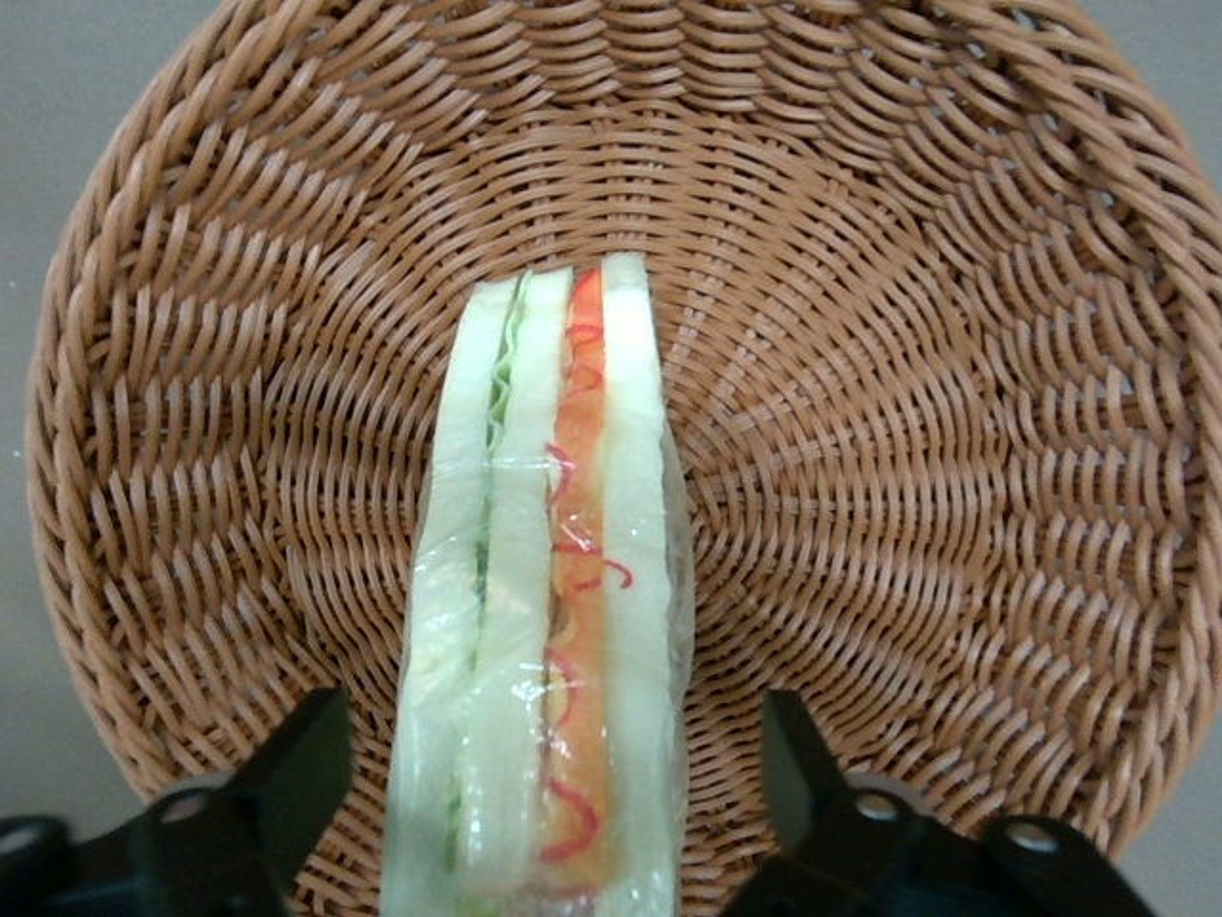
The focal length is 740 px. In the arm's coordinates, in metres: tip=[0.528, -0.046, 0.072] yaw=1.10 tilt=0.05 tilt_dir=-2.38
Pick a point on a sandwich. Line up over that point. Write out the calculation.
Sandwich: at (545, 631)
Where the gripper would land: (561, 705)
Error right in the picture ~ 0.000 m
Error up in the picture ~ 0.028 m
Picture right, in the arm's axes = (cos(yaw), sin(yaw)) = (cos(1.10), sin(1.10)) = (0.454, 0.891)
Picture up, in the arm's axes = (-sin(yaw), cos(yaw)) = (-0.891, 0.454)
Move = error right * picture right + error up * picture up = 0.000 * (0.454, 0.891) + 0.028 * (-0.891, 0.454) = (-0.025, 0.013) m
New position = tip + move = (0.528, -0.046) + (-0.025, 0.013) = (0.503, -0.033) m
Distance to move = sqrt((-0.025)**2 + 0.013**2) = 0.028 m
Lined up before moving (within 0.02 m)? 0.028 >= 0.02, so no
